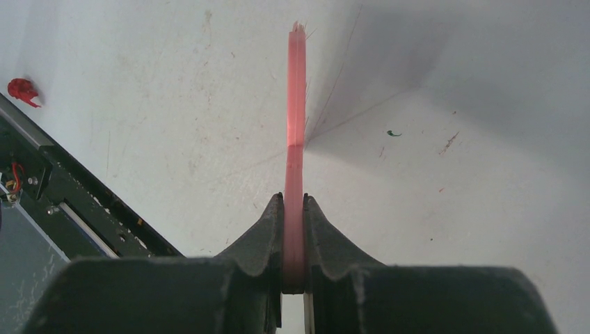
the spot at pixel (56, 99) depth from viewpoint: 44.9cm
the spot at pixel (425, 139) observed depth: 25.7cm
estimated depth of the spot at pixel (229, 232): 34.4cm
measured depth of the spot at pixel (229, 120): 33.2cm
